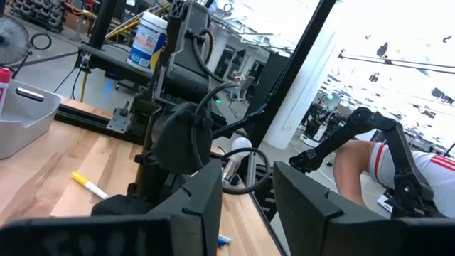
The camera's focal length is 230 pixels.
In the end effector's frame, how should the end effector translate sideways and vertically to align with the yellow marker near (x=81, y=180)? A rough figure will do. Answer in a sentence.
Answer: Move 29 cm left and 18 cm down.
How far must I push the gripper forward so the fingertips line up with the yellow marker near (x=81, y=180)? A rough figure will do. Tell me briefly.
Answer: Approx. 28 cm.
